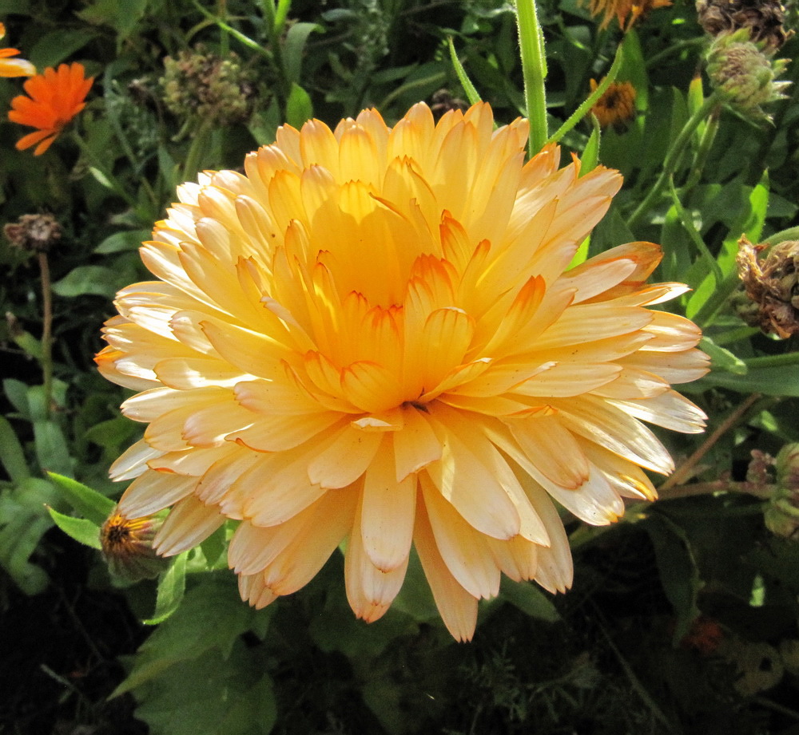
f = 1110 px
the dried bud seen at [207, 87], width 1.9cm
